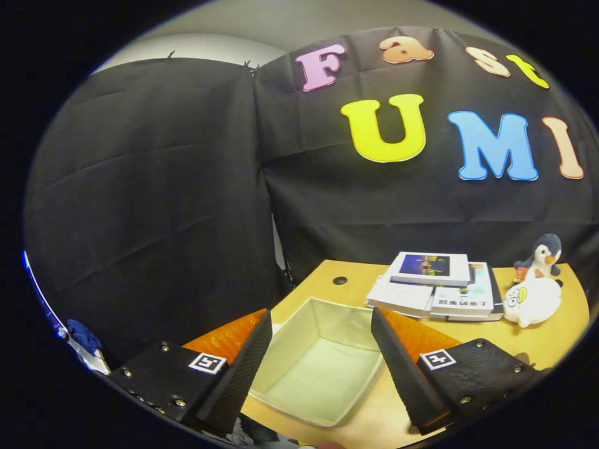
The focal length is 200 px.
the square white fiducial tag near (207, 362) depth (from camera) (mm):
63
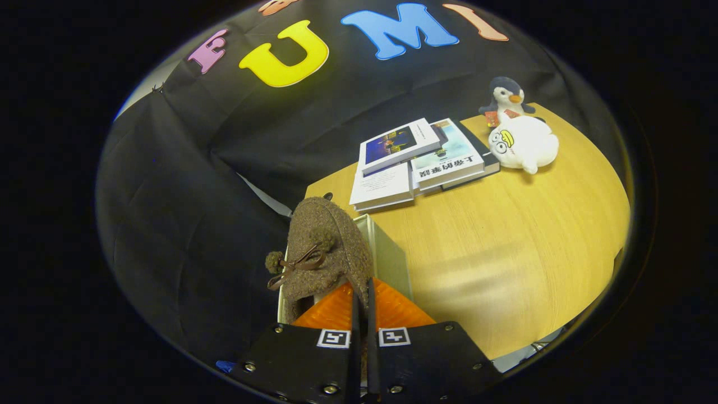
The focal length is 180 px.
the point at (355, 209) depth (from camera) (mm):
498
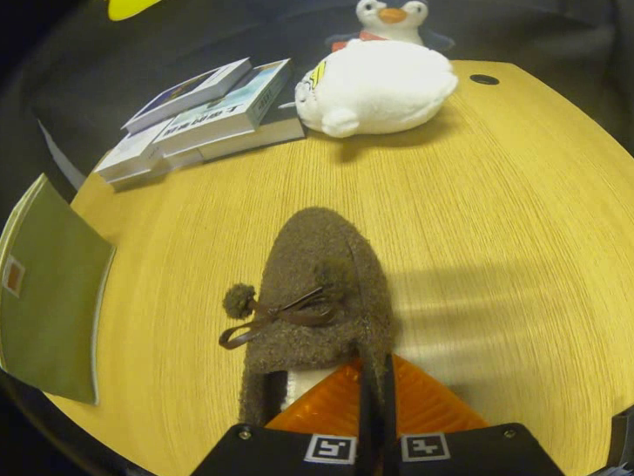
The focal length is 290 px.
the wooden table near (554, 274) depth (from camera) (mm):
176
